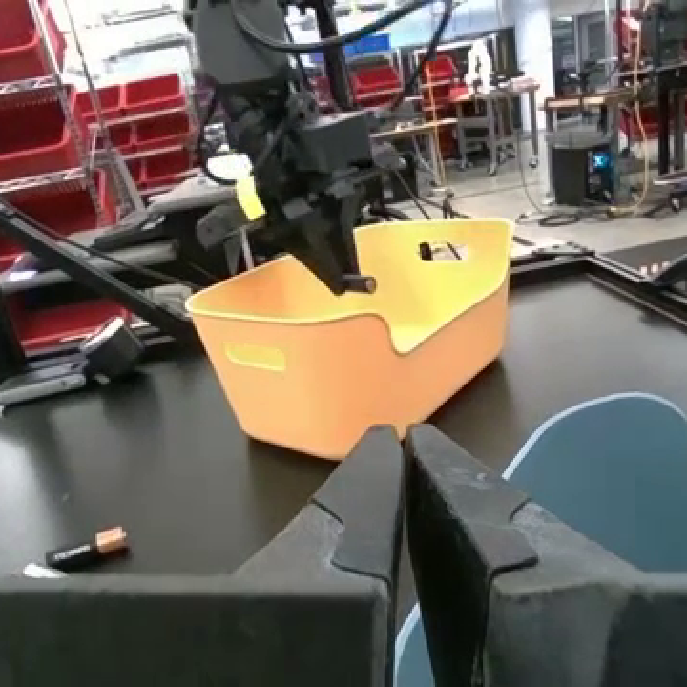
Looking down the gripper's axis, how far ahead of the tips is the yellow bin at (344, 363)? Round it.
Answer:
Estimated 0.29 meters.
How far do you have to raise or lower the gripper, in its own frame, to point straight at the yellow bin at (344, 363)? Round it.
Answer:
Move the gripper 0.10 meters down.
